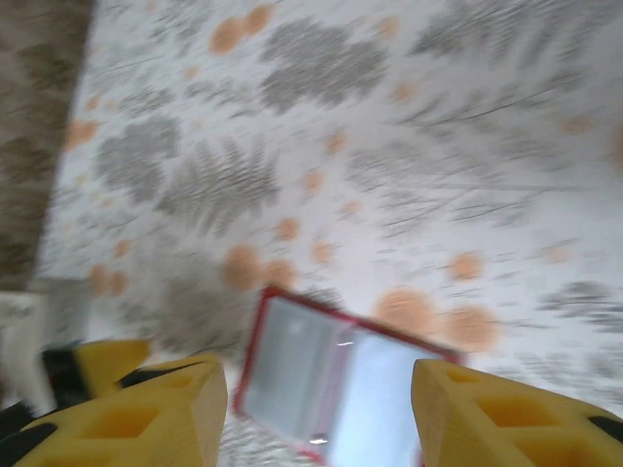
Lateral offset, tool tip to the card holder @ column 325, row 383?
0.008 m right
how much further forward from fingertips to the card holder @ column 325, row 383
0.128 m
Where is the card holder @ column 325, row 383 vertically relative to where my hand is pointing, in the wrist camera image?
0.138 m down
